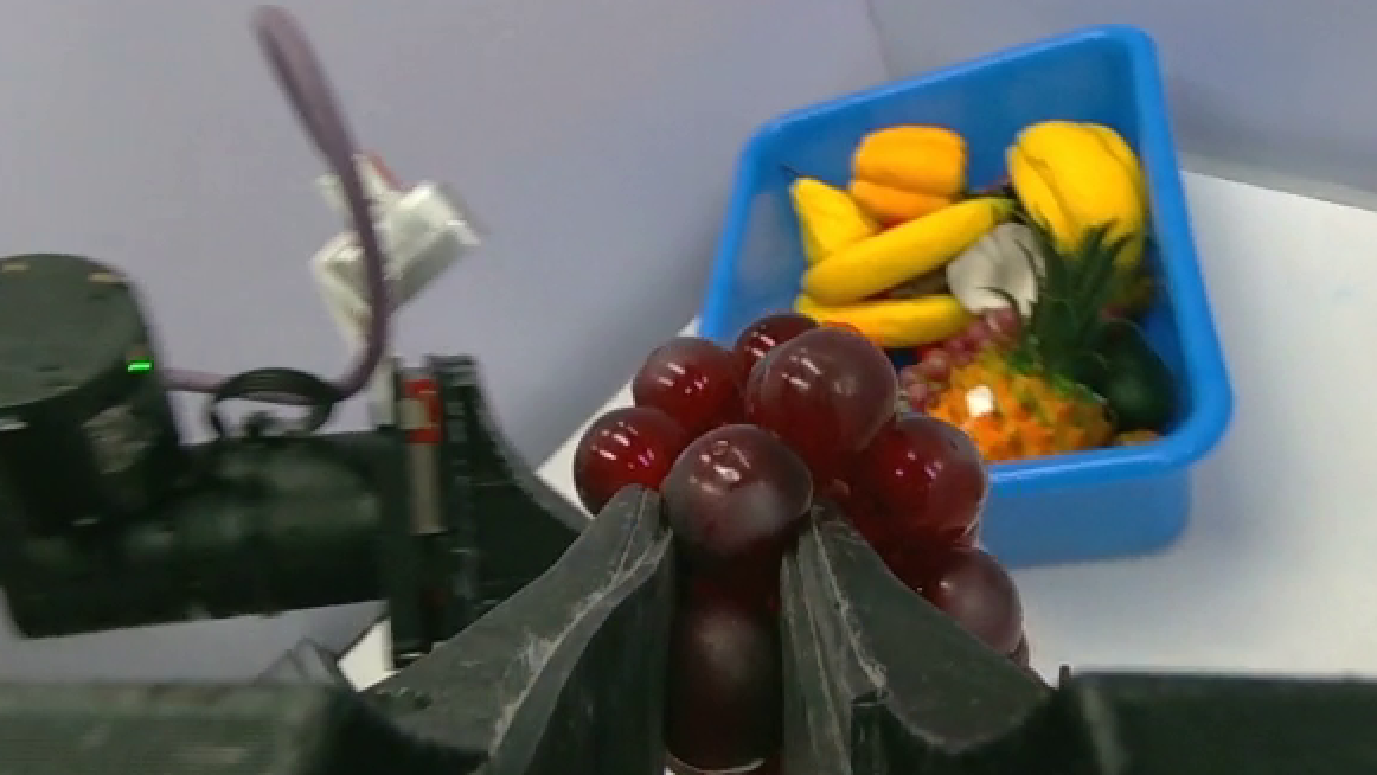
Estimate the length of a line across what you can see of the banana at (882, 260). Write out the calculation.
True size ≈ 15.3 cm
Edge pixels: (803, 293), (1009, 209)
Apparent size = sqrt((1009 - 803)^2 + (293 - 209)^2) = 222 px
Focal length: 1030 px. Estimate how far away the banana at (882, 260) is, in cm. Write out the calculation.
Depth = focal length * true size / apparent size = 1030 * 15.3 / 222 = 71.0 cm
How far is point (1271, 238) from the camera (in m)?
0.691
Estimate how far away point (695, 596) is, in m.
0.123
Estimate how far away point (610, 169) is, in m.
0.834
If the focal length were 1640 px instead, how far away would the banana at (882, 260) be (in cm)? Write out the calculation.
Depth = focal length * true size / apparent size = 1640 * 15.3 / 222 = 113.0 cm
